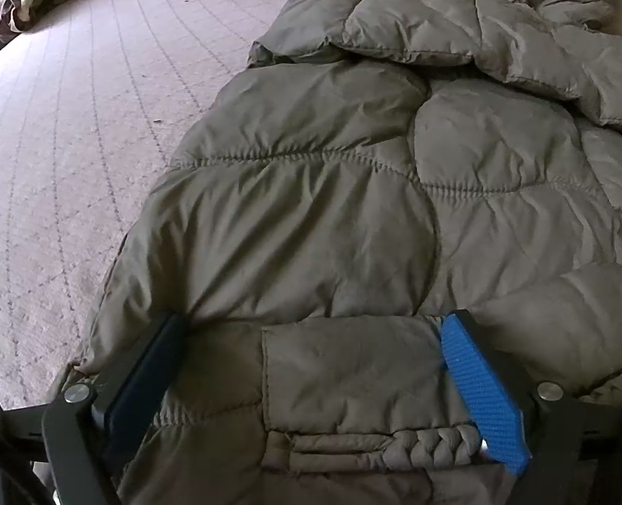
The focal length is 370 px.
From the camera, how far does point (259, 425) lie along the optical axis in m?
0.097

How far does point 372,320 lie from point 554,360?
5.8 centimetres

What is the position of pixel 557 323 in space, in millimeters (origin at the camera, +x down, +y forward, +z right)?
(24, 93, 74)

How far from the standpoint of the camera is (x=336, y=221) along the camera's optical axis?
0.393 feet

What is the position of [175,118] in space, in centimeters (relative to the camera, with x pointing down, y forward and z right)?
(-8.3, 21.2, -8.7)

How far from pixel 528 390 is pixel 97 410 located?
9.5 centimetres

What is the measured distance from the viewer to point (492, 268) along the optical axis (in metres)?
0.109

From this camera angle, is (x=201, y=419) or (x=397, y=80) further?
(x=397, y=80)

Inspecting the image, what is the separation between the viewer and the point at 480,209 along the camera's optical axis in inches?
4.77

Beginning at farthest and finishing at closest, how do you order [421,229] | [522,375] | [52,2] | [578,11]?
[52,2], [578,11], [421,229], [522,375]

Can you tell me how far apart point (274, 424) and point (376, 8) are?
20.3 cm

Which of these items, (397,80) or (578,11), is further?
(578,11)

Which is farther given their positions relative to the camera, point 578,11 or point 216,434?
point 578,11

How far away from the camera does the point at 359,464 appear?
0.091 metres

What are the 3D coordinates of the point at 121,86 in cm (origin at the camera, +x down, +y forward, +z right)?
(-12.8, 24.3, -15.1)

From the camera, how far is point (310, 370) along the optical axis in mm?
101

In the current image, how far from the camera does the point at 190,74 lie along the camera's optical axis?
244 millimetres

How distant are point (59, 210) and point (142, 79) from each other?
0.138 m

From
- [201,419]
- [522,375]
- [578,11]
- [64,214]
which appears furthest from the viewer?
[578,11]

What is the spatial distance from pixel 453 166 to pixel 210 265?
97 mm

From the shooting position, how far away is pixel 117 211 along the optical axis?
6.53 inches

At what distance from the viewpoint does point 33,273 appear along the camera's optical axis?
0.142 metres

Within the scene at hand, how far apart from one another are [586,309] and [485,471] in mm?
58
